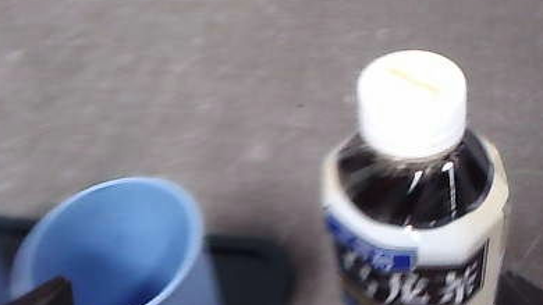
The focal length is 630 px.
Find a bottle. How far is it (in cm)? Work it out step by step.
Pixel: (416, 184)
Opposite edges: (337, 261), (505, 237)
Span in the image = √((505 - 337)² + (261 - 237)²) = 170 px
Actual span ≈ 5.3 cm
Distance from the camera = focal length × actual span / span in the image = 630 × 5.3 / 170 = 19.6 cm
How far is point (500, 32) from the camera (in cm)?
50.5
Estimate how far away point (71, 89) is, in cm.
53.9
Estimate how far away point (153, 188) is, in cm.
29.8
